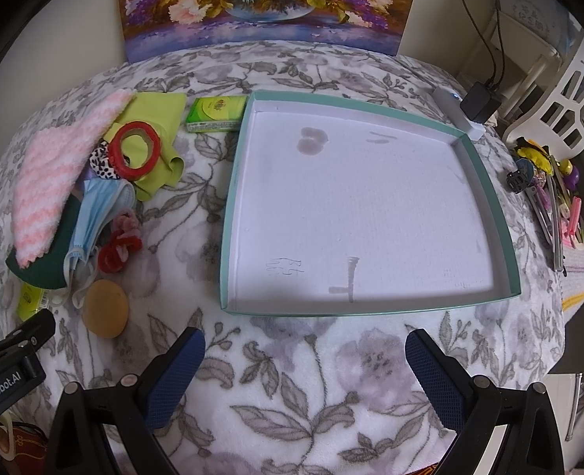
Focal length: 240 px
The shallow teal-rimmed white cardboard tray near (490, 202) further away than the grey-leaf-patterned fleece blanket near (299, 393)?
Yes

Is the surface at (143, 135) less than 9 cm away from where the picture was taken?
No

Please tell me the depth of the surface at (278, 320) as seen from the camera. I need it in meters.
0.172 m or so.

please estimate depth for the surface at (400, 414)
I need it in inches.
About 5.6 in.

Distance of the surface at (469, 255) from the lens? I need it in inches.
I'd say 8.1 in.

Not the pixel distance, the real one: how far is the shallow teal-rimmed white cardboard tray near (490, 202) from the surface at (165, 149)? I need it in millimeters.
roughly 368 mm

